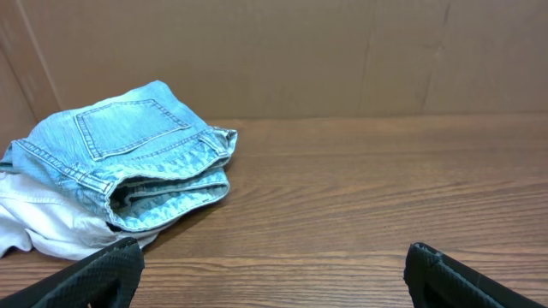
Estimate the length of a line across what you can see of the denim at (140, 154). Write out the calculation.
Physical size ≈ 26.2 cm
Opposite edges: (55, 114), (225, 195)
Size in the image = √((225 − 55)² + (195 − 114)²) = 188 px
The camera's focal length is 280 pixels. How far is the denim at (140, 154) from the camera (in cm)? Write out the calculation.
Distance from the camera = focal length × physical size ÷ size in the image = 280 × 26.2 ÷ 188 = 39.0 cm
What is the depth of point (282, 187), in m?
0.41
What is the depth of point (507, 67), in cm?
58.0
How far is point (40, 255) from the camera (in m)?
0.31
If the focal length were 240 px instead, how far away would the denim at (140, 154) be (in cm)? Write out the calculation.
Distance from the camera = focal length × physical size ÷ size in the image = 240 × 26.2 ÷ 188 = 33.4 cm
